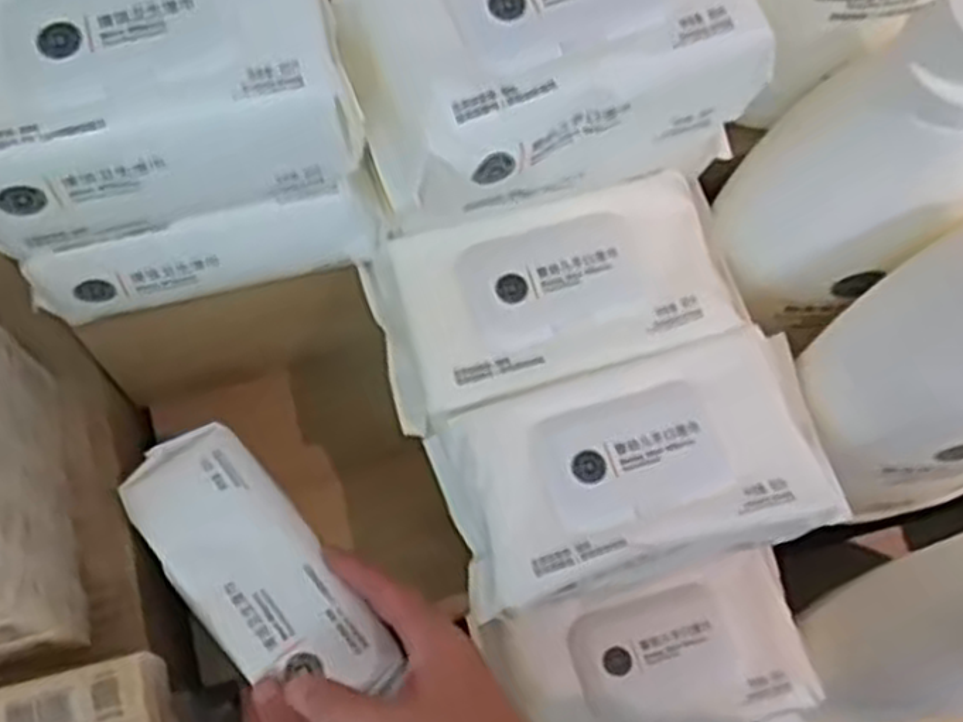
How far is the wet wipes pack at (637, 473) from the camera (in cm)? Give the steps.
Opposite edges: (455, 524), (810, 422)
Actual span ≈ 19.5 cm
Span in the image = sqrt((810 - 455)^2 + (524 - 422)^2) = 369 px
Focal length ≈ 1020 px
Depth = focal length * actual span / span in the image = 1020 * 19.5 / 369 = 53.9 cm
